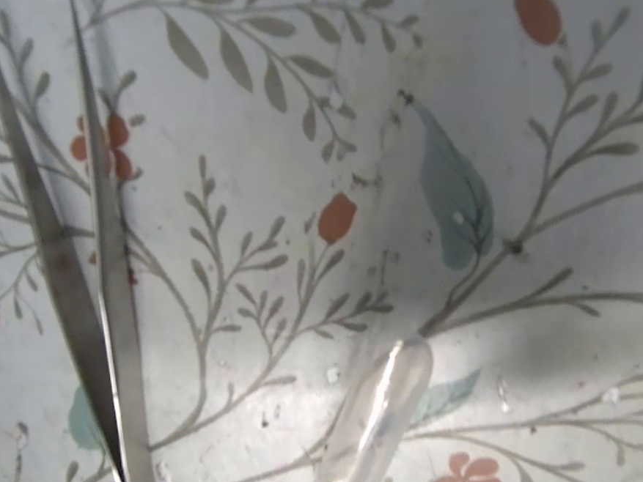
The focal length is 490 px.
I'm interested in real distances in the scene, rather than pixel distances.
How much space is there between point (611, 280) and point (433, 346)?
1.53 inches

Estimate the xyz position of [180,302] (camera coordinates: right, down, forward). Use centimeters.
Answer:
(-3.0, 1.3, 11.3)

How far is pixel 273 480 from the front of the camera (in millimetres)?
125

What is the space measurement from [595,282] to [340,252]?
53mm

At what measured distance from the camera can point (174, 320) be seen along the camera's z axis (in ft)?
0.38

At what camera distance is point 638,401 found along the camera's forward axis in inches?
3.97

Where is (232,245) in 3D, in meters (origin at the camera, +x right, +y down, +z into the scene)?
(-0.018, 0.001, 0.106)

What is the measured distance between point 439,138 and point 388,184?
13 millimetres

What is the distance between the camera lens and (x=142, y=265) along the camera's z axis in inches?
4.39

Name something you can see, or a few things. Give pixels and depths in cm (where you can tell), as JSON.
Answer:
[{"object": "tweezers", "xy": [117, 287], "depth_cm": 11.4}, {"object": "clear plastic dropper", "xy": [376, 409]}]

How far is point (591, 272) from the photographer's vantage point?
9.4 centimetres

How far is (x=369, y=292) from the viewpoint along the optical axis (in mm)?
104

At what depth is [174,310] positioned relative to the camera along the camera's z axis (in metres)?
0.11

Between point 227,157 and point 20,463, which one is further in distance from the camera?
point 20,463

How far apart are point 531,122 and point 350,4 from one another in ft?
0.12

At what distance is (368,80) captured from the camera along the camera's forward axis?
9.1cm

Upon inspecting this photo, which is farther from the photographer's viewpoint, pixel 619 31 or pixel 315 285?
pixel 315 285

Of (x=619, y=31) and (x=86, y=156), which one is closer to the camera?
(x=619, y=31)
